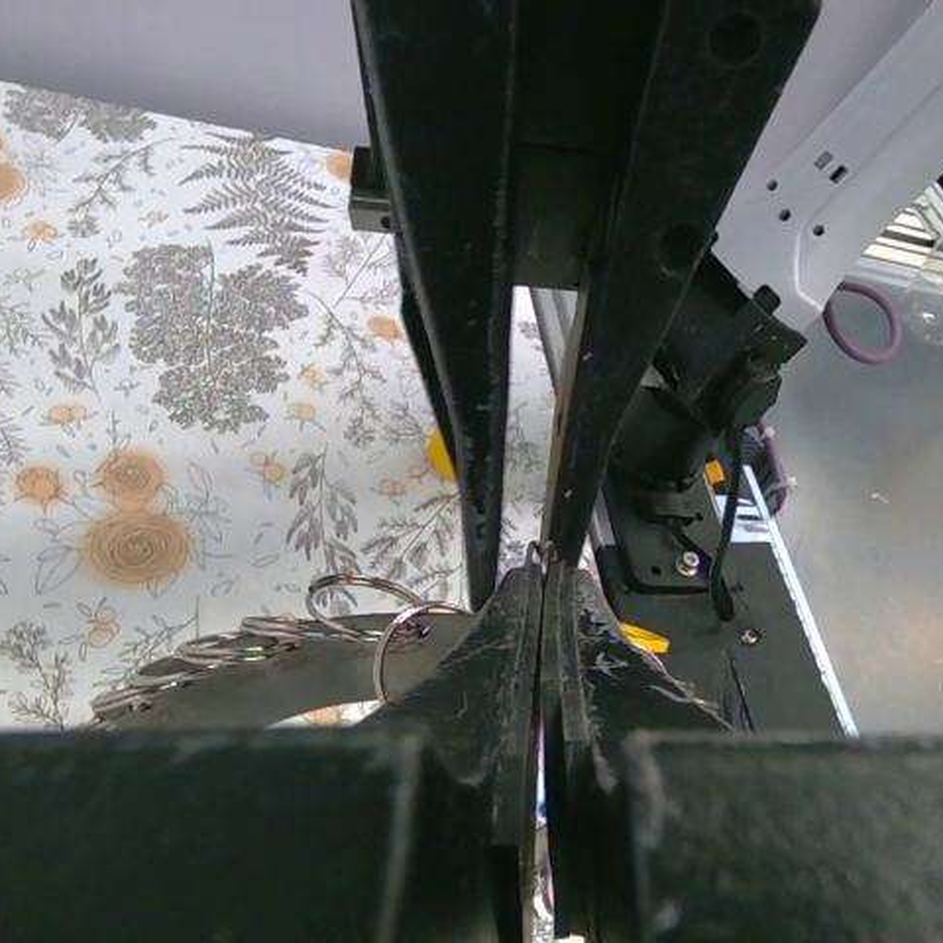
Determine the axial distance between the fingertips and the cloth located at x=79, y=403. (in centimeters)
The cloth located at x=79, y=403: 22.3 cm.
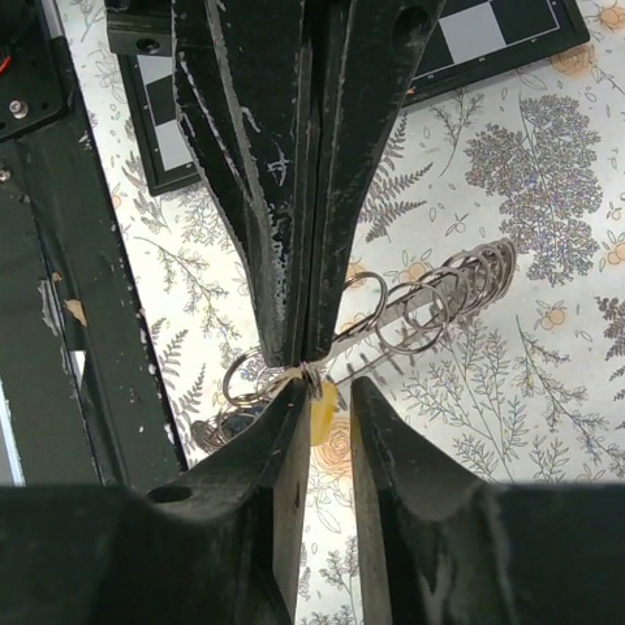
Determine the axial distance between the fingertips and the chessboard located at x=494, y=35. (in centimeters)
The chessboard located at x=494, y=35: 30.5 cm.
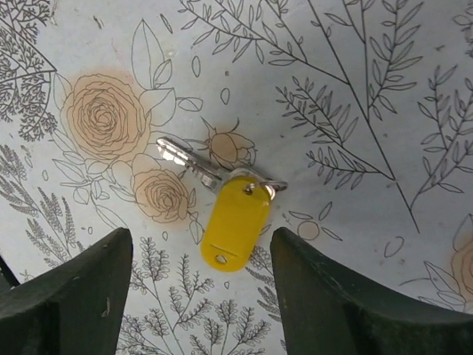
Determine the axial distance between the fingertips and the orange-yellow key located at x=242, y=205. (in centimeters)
The orange-yellow key located at x=242, y=205: 1.5 cm.
